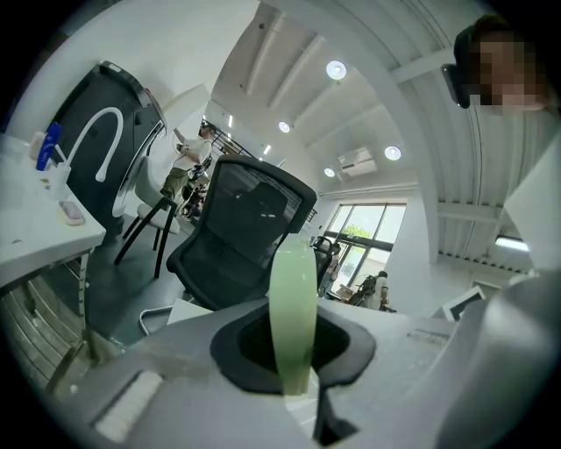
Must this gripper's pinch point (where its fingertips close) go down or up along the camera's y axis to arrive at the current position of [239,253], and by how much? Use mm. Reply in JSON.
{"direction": "down", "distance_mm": 41}

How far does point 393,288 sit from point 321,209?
15.575 ft

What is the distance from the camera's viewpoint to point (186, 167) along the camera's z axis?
150.6cm

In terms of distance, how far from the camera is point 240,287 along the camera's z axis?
0.46 meters

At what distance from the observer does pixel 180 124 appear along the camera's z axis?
1142mm

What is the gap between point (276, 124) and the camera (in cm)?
498.4

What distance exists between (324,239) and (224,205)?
1189 mm

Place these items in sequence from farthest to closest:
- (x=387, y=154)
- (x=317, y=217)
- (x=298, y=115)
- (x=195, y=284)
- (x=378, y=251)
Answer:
(x=317, y=217)
(x=298, y=115)
(x=378, y=251)
(x=387, y=154)
(x=195, y=284)

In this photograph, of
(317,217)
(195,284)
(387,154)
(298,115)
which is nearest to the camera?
(195,284)

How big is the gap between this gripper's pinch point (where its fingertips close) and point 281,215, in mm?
313

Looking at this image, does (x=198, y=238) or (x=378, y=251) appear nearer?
(x=198, y=238)

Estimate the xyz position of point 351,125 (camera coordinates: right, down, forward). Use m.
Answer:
(2.296, -3.527, 3.581)

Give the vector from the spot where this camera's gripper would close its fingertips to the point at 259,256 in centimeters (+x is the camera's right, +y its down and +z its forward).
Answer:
(-9.8, 4.8, 34.7)

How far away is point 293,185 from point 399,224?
4.79m

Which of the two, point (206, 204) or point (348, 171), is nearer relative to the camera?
point (206, 204)

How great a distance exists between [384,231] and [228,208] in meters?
4.89

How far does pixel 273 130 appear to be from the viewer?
5.09 meters

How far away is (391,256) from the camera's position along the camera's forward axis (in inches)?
117.54

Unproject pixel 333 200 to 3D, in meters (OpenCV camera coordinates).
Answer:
(2.458, -1.386, 6.283)

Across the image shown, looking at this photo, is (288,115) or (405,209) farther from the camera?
(288,115)

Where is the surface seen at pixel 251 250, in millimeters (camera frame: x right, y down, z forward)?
(-120, 81, 465)

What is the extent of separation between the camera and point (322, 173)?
612.3 centimetres

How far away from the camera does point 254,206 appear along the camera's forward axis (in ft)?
1.45

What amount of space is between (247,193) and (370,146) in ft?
17.39

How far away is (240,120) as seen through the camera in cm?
470.8

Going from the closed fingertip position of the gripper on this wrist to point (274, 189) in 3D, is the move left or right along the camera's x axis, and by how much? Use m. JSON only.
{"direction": "left", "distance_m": 0.038}

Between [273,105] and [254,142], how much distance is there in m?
1.84
